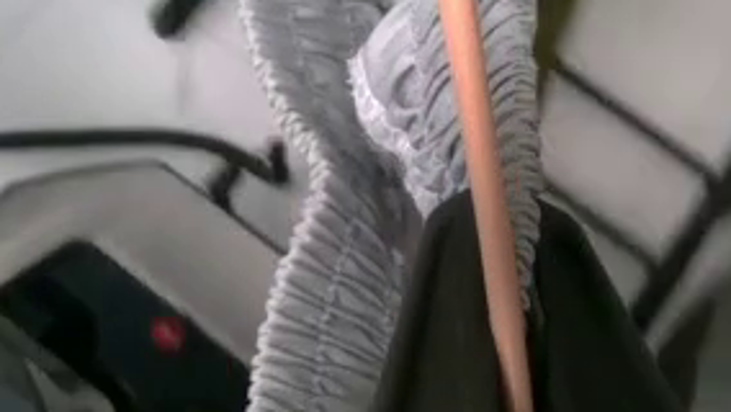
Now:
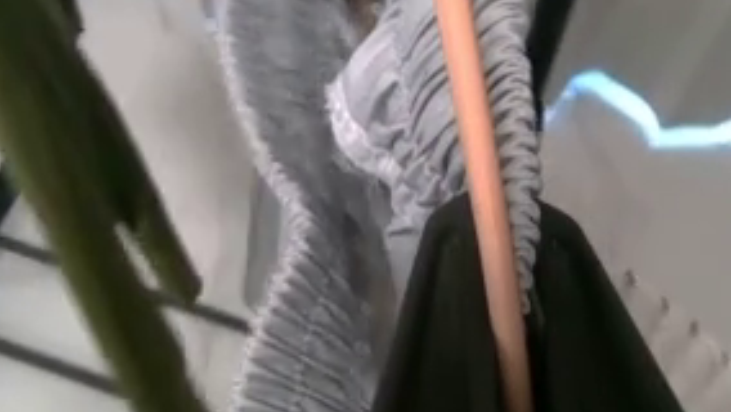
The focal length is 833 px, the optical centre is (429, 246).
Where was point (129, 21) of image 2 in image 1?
out of view
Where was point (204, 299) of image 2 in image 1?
hidden
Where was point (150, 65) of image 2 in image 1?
out of view
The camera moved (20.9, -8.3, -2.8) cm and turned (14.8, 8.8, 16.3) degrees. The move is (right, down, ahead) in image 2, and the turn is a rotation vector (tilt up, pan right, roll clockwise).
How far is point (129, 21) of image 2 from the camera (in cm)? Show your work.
Same point in image 1: out of view, so can't triangulate
Depth ~ 144.1 cm
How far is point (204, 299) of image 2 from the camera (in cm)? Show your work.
Same point in image 1: hidden, so can't triangulate
Depth ~ 121.3 cm
